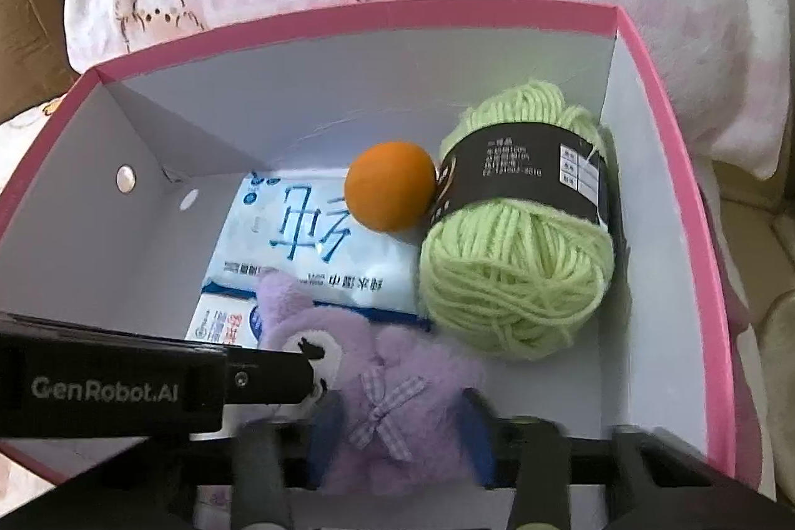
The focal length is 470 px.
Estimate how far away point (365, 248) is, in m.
0.217
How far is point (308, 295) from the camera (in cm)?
21.6
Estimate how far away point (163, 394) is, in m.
0.077
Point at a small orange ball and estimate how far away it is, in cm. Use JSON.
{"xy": [390, 185], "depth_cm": 19.1}
